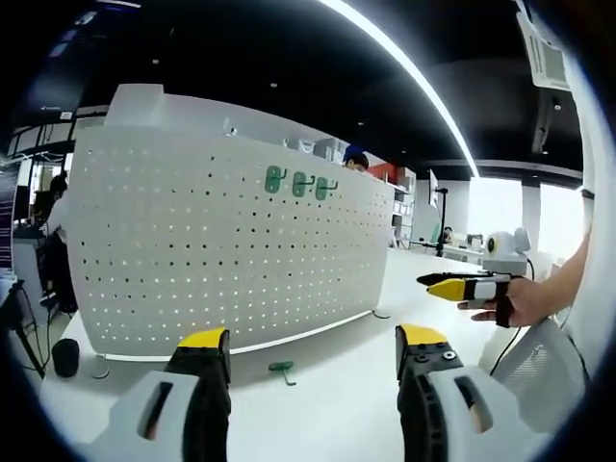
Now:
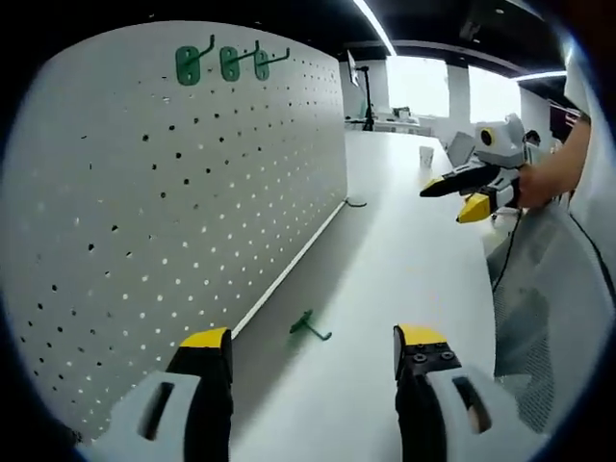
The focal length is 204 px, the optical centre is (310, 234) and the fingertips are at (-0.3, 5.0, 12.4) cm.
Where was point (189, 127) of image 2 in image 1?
[264, 217]
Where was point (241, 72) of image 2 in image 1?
[305, 192]
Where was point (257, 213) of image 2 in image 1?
[288, 286]
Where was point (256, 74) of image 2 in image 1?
[316, 195]
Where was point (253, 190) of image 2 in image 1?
[291, 270]
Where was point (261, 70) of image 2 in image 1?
[320, 193]
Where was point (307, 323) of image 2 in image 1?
[284, 371]
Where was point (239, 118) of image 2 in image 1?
[296, 222]
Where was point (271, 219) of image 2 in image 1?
[297, 295]
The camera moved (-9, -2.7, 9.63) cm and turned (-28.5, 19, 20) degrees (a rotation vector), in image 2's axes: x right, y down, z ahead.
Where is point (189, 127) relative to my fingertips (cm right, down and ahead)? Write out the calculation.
Match in image 1: (264, 217)
Lens distortion: too large to triangulate
Estimated depth ≈ 13.7 cm
Right of the camera ≈ -10.6 cm
Down from the camera ≈ -9.4 cm
From the fingertips = (right, down, depth) − fingertips = (-10.6, -9.4, 13.7) − (-0.3, 5.0, 12.4) = (-10.3, -14.4, 1.3) cm
Is that point where the fingertips would close? no
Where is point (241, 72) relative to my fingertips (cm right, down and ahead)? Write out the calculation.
Match in image 1: (305, 192)
Lens distortion: too large to triangulate
Estimated depth ≈ 15.9 cm
Right of the camera ≈ -7.5 cm
Down from the camera ≈ -17.6 cm
From the fingertips = (right, down, depth) − fingertips = (-7.5, -17.6, 15.9) − (-0.3, 5.0, 12.4) = (-7.2, -22.6, 3.5) cm
Is that point where the fingertips would close? no
